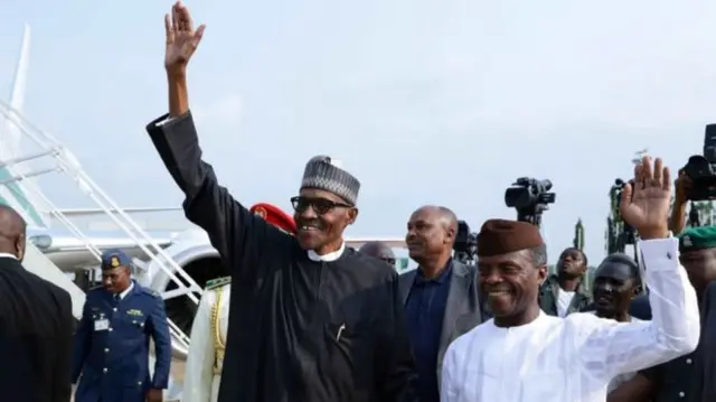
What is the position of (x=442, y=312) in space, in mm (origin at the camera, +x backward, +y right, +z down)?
(-4164, 391, 518)

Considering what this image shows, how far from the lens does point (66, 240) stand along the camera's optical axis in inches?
576

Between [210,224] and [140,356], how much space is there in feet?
13.5

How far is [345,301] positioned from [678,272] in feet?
4.06

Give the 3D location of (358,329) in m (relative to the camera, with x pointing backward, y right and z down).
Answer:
(-3.25, 0.00, 0.47)

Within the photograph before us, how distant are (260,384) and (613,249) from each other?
5.38m

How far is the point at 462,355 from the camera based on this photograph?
2920 millimetres

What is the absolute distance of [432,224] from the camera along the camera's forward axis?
4578 millimetres

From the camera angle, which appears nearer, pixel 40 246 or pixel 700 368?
pixel 700 368

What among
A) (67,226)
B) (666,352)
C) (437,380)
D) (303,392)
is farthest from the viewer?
(67,226)

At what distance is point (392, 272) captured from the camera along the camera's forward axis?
348 cm

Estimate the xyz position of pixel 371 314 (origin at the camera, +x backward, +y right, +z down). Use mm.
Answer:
(-3301, 51, 414)

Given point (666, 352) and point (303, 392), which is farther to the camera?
point (303, 392)

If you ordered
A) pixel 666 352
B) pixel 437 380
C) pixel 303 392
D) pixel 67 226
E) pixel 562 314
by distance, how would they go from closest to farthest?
pixel 666 352 < pixel 303 392 < pixel 437 380 < pixel 562 314 < pixel 67 226

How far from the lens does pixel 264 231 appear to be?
3352 mm

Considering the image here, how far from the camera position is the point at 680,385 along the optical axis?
12.2ft

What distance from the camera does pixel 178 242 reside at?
12875 millimetres

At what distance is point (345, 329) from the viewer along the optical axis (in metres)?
3.22

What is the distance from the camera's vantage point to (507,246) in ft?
9.41

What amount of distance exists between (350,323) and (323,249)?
29 centimetres

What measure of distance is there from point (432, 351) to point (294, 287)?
1026 mm

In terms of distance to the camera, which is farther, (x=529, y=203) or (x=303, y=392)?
(x=529, y=203)

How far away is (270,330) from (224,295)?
0.99m
